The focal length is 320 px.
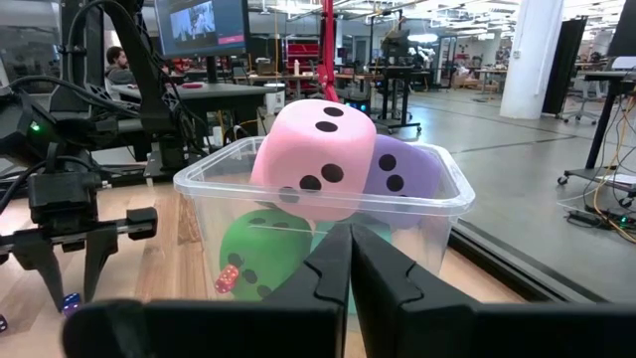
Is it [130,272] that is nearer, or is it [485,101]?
[130,272]

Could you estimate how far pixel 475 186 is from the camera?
2.959 m

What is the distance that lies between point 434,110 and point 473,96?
1.233 meters

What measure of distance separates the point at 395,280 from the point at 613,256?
2.621 m

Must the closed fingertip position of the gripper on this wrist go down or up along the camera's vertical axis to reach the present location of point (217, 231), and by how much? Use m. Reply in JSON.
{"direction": "down", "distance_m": 0.028}

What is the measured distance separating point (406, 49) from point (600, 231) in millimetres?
2770

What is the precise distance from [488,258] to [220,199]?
0.334 meters

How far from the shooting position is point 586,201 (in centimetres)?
264.0

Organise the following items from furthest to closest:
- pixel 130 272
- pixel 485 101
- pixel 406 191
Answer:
pixel 485 101
pixel 130 272
pixel 406 191

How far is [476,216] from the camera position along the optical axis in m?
2.427

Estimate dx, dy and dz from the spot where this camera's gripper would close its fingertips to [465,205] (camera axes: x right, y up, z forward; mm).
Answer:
(95, 1, 123)

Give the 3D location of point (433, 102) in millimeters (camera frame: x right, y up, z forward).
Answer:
(2049, 1384, 5731)

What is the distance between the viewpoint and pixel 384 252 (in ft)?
0.268

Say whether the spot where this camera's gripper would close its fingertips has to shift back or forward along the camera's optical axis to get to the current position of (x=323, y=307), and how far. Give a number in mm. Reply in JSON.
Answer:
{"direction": "back", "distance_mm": 74}

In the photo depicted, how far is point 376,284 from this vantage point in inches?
2.85

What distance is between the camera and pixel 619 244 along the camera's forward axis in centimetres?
206.2

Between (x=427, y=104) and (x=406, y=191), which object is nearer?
(x=406, y=191)

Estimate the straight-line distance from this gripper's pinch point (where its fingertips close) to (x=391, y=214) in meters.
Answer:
0.149

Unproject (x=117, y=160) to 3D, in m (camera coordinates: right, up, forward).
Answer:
(-0.542, 0.055, 0.868)

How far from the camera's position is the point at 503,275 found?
1.252 feet

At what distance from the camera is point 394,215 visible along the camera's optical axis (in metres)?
0.250

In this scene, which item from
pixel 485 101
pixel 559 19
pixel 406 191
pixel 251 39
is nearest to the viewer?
pixel 406 191

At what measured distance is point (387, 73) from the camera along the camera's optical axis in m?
4.091

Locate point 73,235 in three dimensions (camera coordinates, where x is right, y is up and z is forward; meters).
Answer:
(-0.267, -0.059, 0.349)

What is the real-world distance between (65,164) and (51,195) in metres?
0.048

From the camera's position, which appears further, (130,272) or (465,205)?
(130,272)

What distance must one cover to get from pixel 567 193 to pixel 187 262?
11.027 ft
